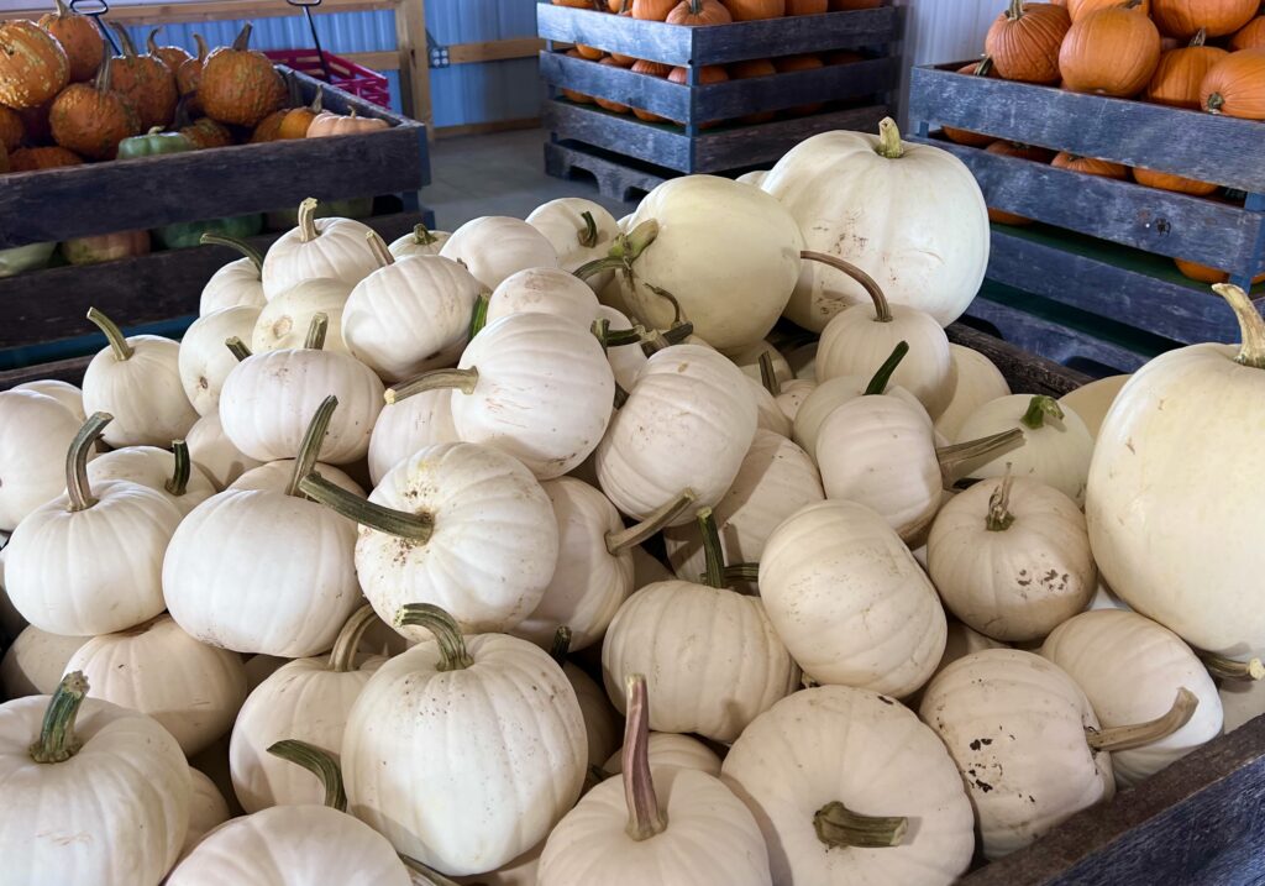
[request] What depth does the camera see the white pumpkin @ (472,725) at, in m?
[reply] Its depth is about 1.169 m.
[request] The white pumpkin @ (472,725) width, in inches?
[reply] Something like 7.5 in.
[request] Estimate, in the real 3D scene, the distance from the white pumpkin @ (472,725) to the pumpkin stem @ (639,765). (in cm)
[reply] Roughly 13.7 cm in a straight line.
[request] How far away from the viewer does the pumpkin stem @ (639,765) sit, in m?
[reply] Maybe 1.140 m.
